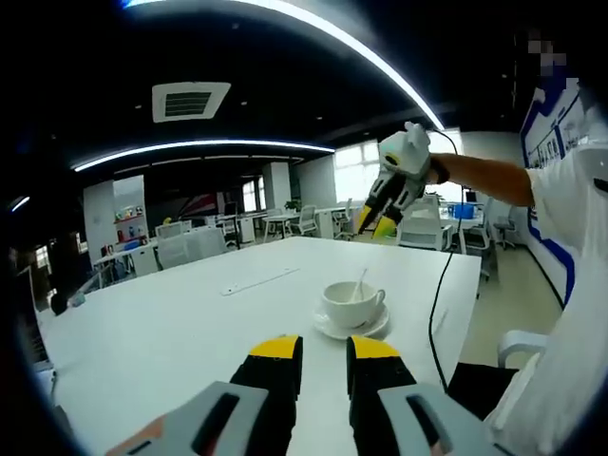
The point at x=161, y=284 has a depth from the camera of 63 cm.
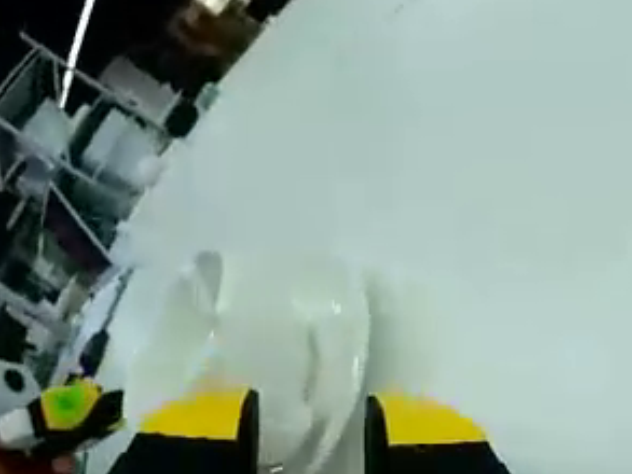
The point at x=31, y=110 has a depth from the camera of 274 cm.
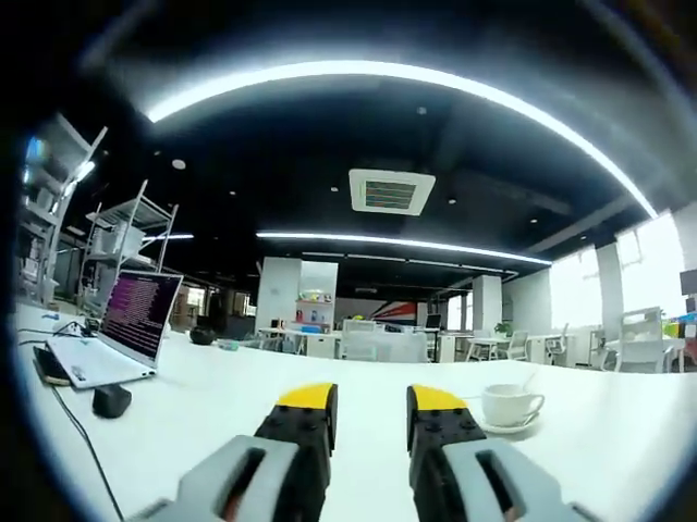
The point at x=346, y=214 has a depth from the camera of 342 cm.
